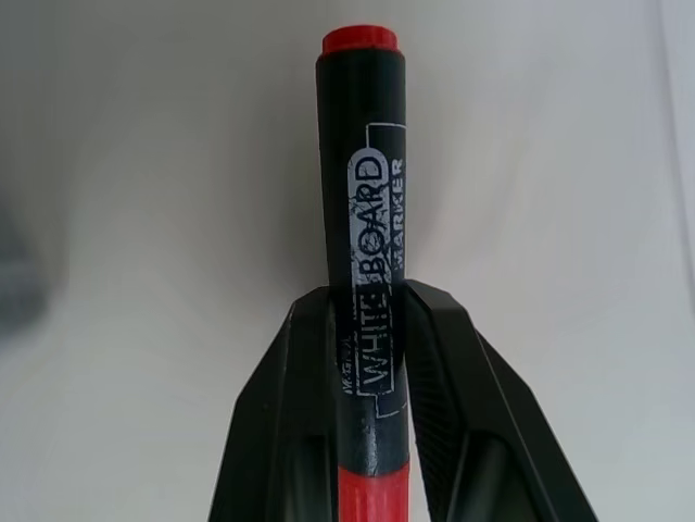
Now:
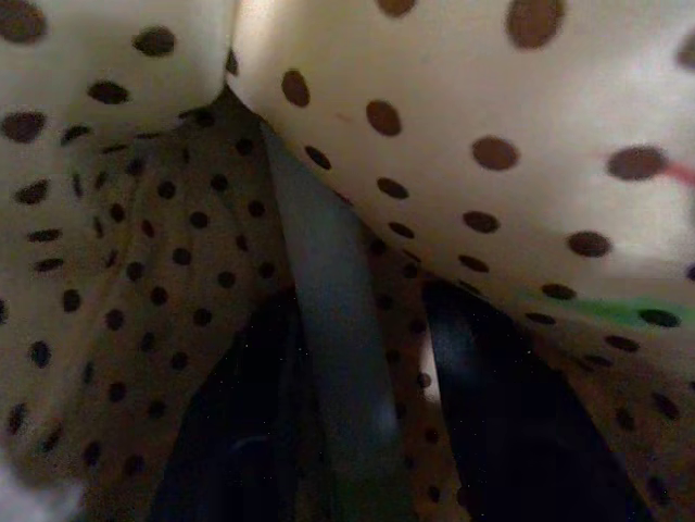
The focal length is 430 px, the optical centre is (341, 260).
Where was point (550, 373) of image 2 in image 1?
on the gripper
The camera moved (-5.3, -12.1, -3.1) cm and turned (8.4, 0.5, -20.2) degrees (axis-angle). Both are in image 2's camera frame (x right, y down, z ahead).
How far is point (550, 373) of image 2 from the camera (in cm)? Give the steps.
Same point in image 1: it moves with the camera, so can't triangulate
Depth ≈ 6.7 cm
